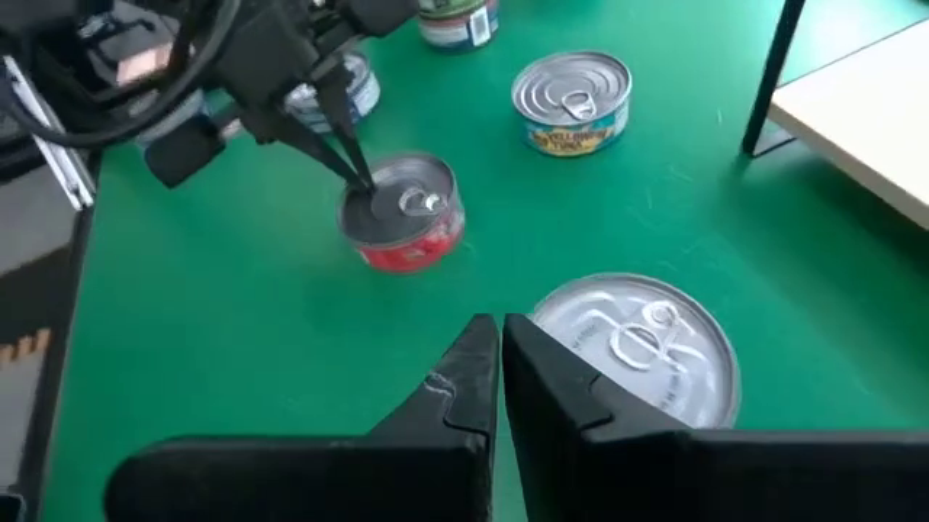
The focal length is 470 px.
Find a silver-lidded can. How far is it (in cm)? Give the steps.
Position in the image: (637, 341)
Edge pixels: (568, 283), (738, 396)
Size in pixels = sqrt((738 - 568)^2 + (396 - 283)^2) = 204 px
Real size ≈ 7.9 cm
Distance from the camera = focal length * real size / size in pixels = 470 * 7.9 / 204 = 18.2 cm
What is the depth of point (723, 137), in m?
0.326
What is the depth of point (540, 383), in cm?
7.4
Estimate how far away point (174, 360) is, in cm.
33.3
